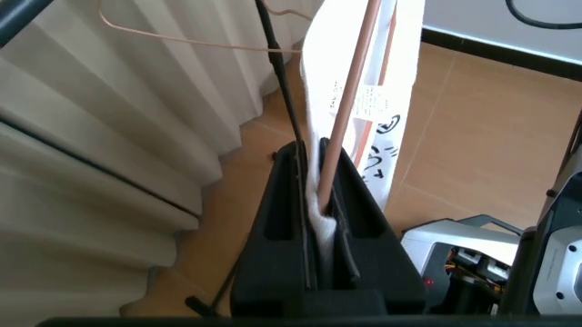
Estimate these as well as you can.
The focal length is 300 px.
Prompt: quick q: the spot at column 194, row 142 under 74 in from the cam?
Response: Yes.

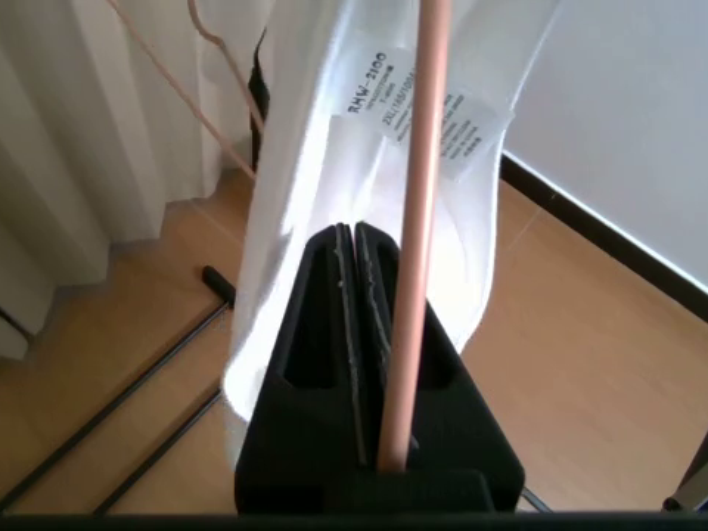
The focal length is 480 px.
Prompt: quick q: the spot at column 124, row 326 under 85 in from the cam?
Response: Yes.

